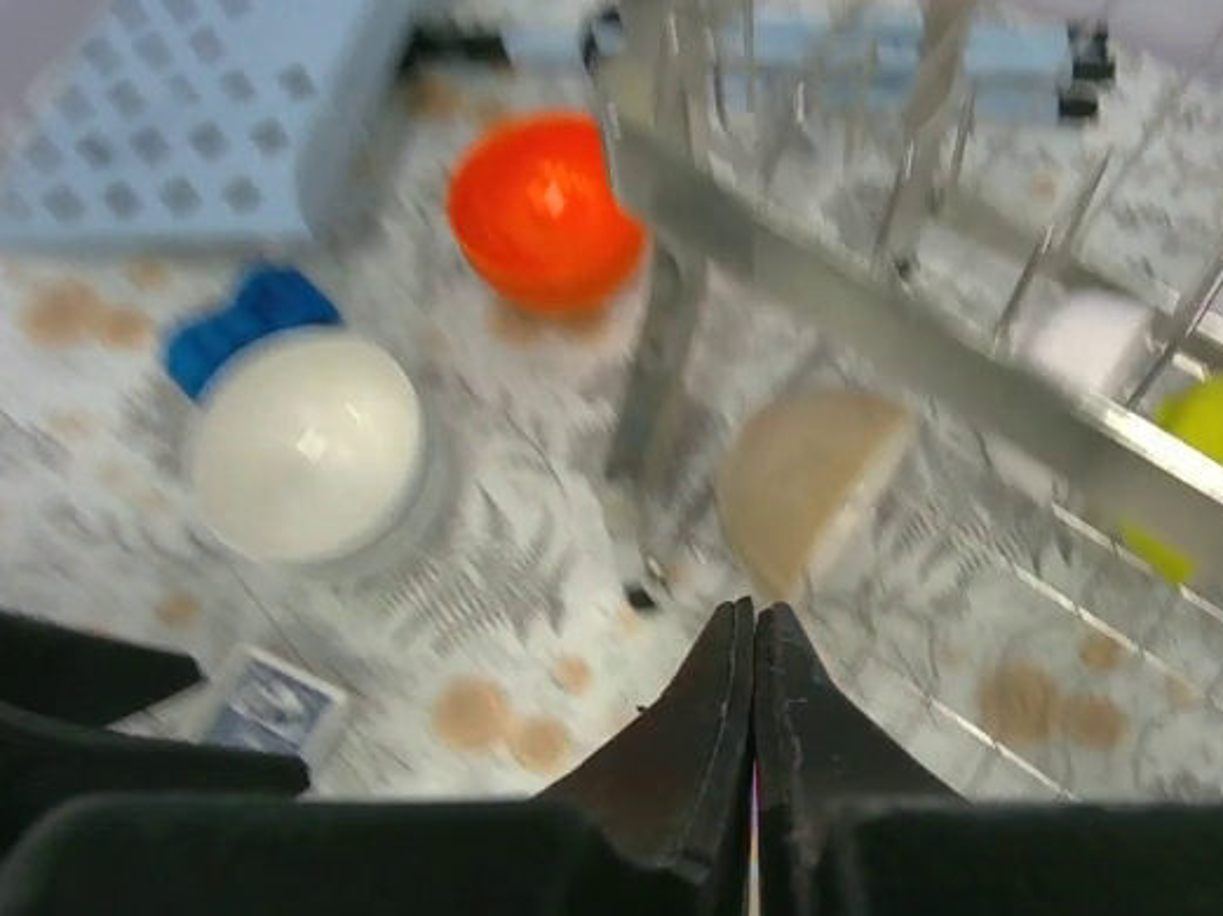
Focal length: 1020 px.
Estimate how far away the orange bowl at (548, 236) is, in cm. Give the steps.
Physical span ≈ 11.8 cm
Edge pixels: (500, 124), (585, 315)
Apparent span = √((585 - 500)² + (315 - 124)²) = 209 px
Distance from the camera = focal length × physical span / apparent span = 1020 × 11.8 / 209 = 57.6 cm
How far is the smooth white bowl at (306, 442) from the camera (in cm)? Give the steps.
Physical span ≈ 11.9 cm
Edge pixels: (269, 564), (346, 332)
Apparent span = √((346 - 269)² + (564 - 332)²) = 244 px
Distance from the camera = focal length × physical span / apparent span = 1020 × 11.9 / 244 = 49.7 cm
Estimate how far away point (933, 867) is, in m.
0.03
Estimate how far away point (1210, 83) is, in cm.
69.5
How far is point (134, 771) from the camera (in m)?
0.26
